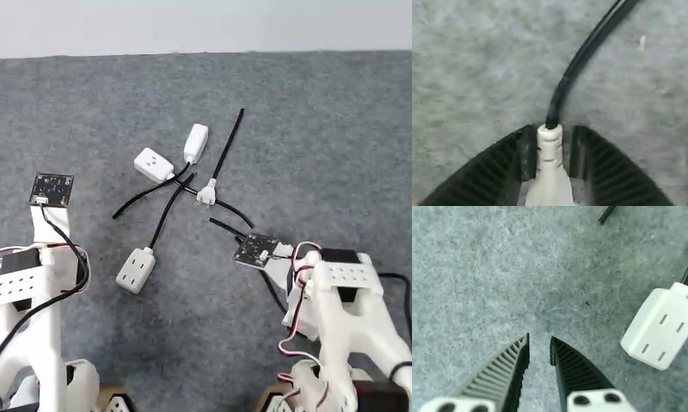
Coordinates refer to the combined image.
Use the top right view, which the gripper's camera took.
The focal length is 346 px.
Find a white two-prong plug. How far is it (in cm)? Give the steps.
Location: (547, 192)
Endpoints: (528, 191), (574, 200)
Apparent span = √((574 - 528)² + (200 - 191)²) = 47 px
True span ≈ 1.8 cm
Distance from the camera = focal length × true span / apparent span = 346 × 1.8 / 47 = 13.3 cm
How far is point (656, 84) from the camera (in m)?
0.116
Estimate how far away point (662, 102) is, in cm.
11.9
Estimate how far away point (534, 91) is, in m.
0.124
